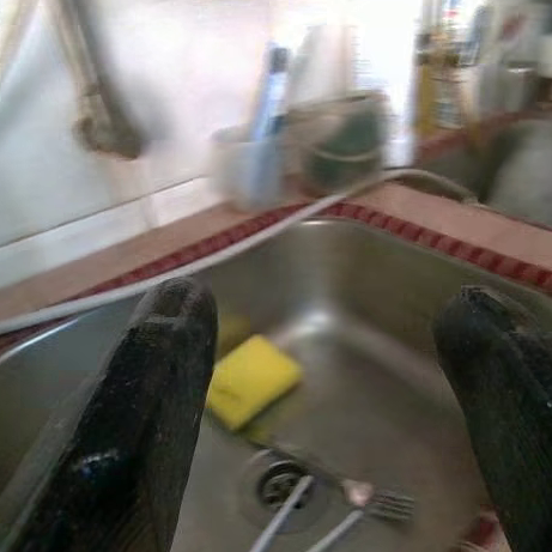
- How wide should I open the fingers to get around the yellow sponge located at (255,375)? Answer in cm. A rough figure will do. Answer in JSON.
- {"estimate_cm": 9}
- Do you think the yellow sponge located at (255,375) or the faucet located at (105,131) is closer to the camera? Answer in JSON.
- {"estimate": "faucet"}
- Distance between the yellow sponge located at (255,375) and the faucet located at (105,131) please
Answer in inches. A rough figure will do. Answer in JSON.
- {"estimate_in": 11}
